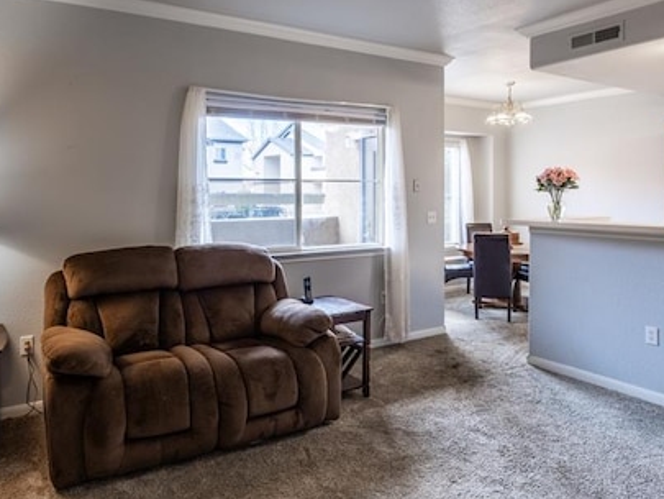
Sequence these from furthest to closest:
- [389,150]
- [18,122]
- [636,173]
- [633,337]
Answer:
1. [636,173]
2. [389,150]
3. [633,337]
4. [18,122]

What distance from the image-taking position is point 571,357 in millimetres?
3973

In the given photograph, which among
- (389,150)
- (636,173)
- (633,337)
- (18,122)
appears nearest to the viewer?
(18,122)

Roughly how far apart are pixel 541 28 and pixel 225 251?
287 cm

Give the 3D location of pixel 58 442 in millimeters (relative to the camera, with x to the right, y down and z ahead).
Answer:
(-1212, 849, 2303)

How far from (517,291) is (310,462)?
421cm

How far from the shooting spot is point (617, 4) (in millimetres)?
3500

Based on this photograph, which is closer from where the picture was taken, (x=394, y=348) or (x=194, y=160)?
(x=194, y=160)

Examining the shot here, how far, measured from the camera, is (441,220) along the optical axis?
4999mm

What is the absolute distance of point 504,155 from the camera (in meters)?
7.88

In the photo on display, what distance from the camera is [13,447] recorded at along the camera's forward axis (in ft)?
8.95

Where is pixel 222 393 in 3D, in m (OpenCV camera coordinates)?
(-0.56, 0.72, 2.65)

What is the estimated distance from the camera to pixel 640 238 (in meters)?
3.51

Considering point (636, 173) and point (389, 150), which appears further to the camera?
point (636, 173)

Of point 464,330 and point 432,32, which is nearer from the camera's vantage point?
point 432,32

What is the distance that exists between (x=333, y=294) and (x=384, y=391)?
103 centimetres

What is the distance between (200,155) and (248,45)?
94 centimetres

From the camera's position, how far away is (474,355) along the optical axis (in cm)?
444

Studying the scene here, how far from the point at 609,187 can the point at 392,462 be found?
5.42 m

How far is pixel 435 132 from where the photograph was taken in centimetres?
487

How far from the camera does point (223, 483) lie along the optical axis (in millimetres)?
2436

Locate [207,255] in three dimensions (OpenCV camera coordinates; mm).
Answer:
(-795, 34, 3309)

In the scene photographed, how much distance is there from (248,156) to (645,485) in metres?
3.09
